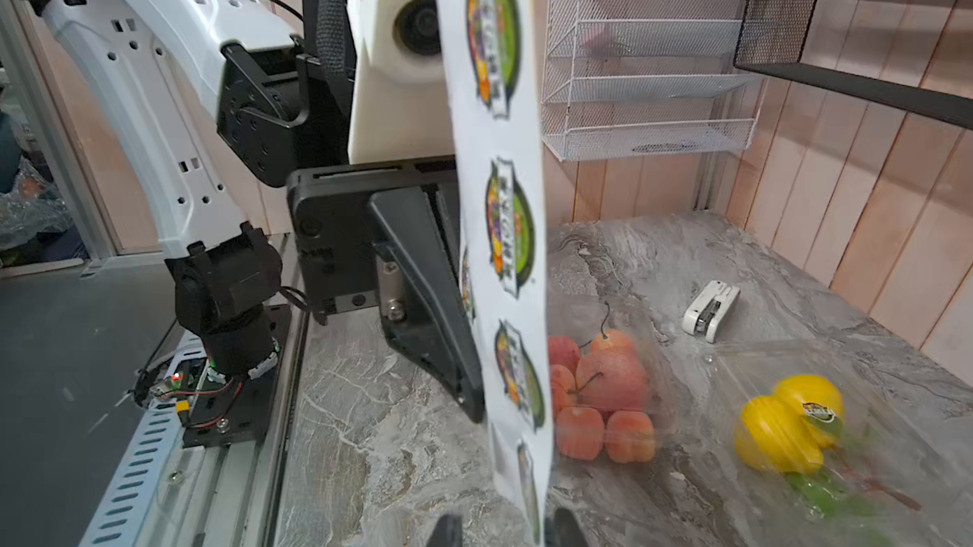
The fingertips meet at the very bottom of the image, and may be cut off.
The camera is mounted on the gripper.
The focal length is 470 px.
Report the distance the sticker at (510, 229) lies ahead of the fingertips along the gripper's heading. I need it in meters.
roughly 0.029 meters

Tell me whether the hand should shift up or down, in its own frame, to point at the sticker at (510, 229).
up

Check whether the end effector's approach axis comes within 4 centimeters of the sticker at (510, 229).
no

